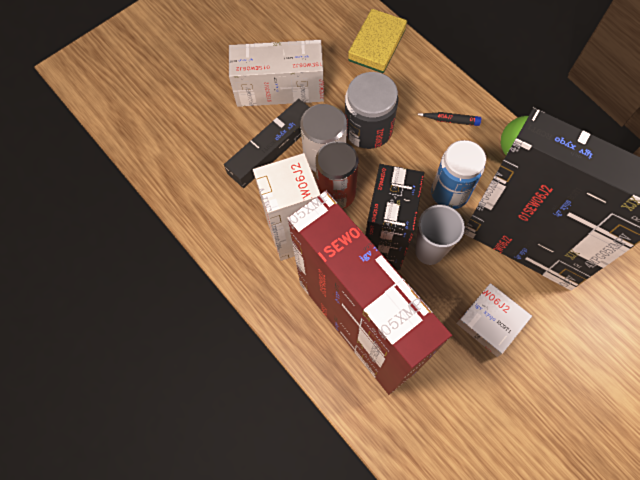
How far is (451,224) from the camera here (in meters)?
0.874

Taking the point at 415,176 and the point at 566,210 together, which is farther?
the point at 415,176

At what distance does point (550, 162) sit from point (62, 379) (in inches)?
64.30

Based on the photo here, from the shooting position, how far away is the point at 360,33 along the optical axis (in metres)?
1.071

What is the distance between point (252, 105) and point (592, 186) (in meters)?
0.613

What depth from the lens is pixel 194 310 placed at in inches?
72.95

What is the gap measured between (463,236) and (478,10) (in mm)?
1646

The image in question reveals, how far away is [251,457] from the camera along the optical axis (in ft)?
5.541

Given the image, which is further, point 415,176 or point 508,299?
point 508,299

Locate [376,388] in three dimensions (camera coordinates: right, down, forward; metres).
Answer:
(0.086, 0.225, 0.864)

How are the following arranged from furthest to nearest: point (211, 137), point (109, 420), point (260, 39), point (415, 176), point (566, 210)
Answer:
1. point (109, 420)
2. point (260, 39)
3. point (211, 137)
4. point (415, 176)
5. point (566, 210)

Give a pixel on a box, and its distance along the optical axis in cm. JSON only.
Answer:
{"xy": [267, 144], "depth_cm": 97.8}

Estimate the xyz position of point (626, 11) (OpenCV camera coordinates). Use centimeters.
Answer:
(95.1, -70.9, 177.0)

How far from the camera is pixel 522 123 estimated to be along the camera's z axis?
0.943 metres

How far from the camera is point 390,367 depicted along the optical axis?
27.81 inches

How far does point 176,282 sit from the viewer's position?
6.195 ft

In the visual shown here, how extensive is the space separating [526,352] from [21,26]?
2.311 meters

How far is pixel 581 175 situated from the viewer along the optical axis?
2.173ft
